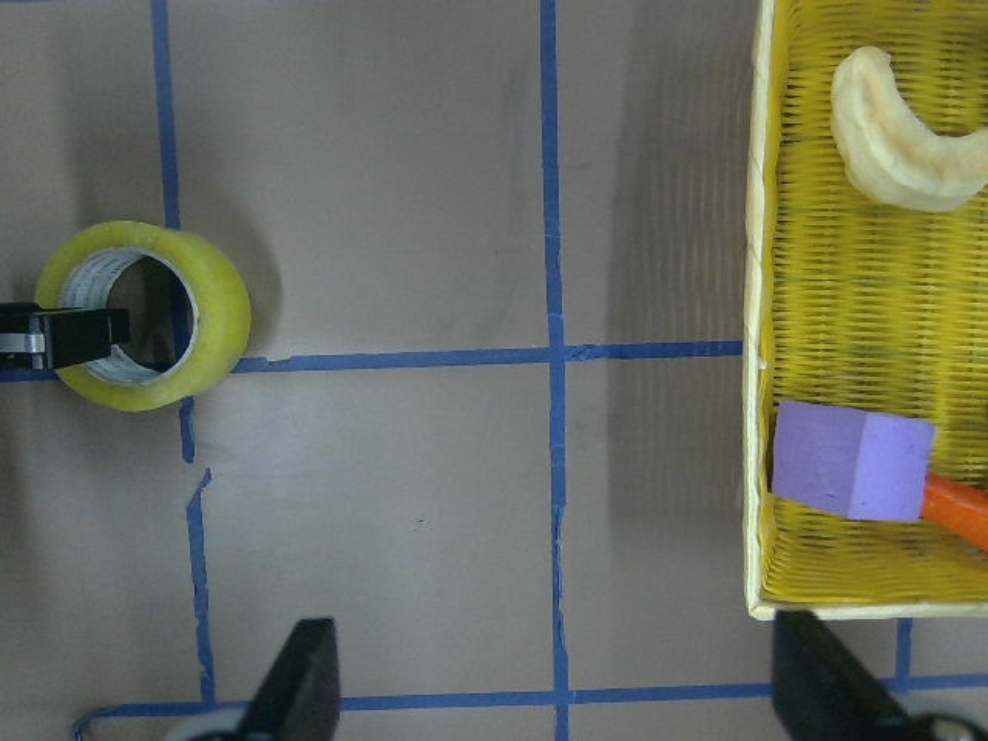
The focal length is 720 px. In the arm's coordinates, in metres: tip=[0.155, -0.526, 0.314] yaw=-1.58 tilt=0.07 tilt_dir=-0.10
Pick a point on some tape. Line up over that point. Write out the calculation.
Tape: pixel (81, 277)
Spot straight below the gripper: (514, 436)
Gap right in the image ~ -0.253 m
Gap up in the image ~ 0.107 m
Image right, in the arm's axes = (cos(yaw), sin(yaw)) = (cos(-1.58), sin(-1.58)) = (-0.009, -1.000)
Image up, in the arm's axes = (-sin(yaw), cos(yaw)) = (1.000, -0.009)
Move = gap right * image right + gap up * image up = -0.253 * (-0.009, -1.000) + 0.107 * (1.000, -0.009) = (0.109, 0.252) m
Target = tip + move = (0.155, -0.526) + (0.109, 0.252) = (0.264, -0.274) m
Length of the move = sqrt(0.109**2 + 0.252**2) = 0.275 m
Lined up before moving (within 0.02 m)? 0.275 >= 0.02, so no
